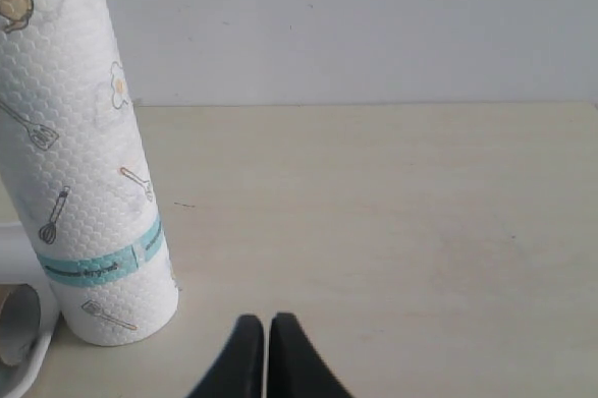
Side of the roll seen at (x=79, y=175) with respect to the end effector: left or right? left
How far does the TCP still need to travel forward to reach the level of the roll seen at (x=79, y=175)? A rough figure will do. Something like 16 centimetres.
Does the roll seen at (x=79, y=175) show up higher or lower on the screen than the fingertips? In the photo, the roll seen at (x=79, y=175) appears higher than the fingertips.
